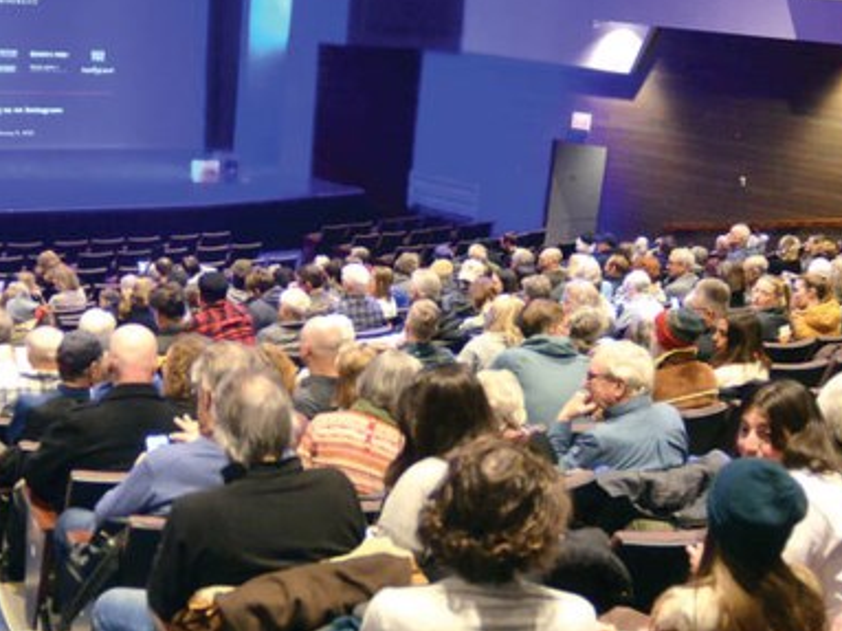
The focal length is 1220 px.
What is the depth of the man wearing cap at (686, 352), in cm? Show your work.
Endpoints: (674, 308), (686, 411)
Actual span ≈ 39.0 cm
Span in pixels = √((686 − 674)² + (411 − 308)²) = 104 px
Depth = focal length × actual span / span in pixels = 1220 × 39.0 / 104 = 457.5 cm
